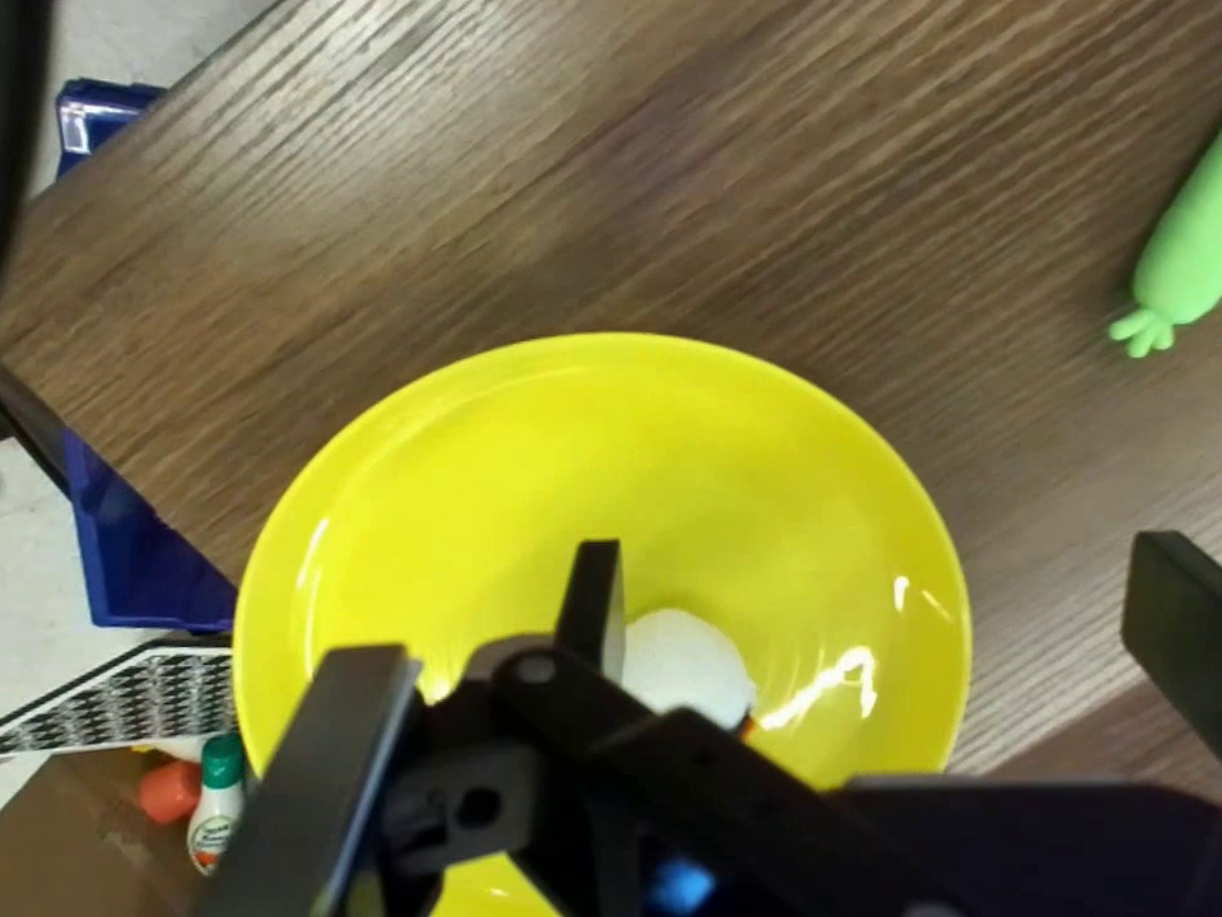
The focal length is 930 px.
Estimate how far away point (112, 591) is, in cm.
59.5
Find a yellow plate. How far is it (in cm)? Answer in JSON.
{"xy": [646, 441], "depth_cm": 23.1}
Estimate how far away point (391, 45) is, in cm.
20.1
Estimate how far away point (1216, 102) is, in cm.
22.6
